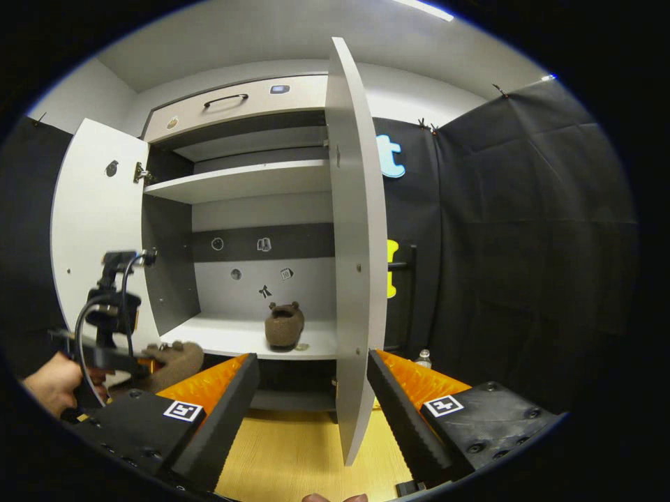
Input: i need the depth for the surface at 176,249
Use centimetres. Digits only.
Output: 55.9
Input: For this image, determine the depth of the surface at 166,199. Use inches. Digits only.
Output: 19.5
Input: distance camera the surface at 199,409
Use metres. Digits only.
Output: 0.054
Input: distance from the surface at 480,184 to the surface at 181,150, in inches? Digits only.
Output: 46.1
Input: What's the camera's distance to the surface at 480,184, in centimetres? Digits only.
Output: 83.0
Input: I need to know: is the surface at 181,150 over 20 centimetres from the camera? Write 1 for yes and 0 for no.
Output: 1
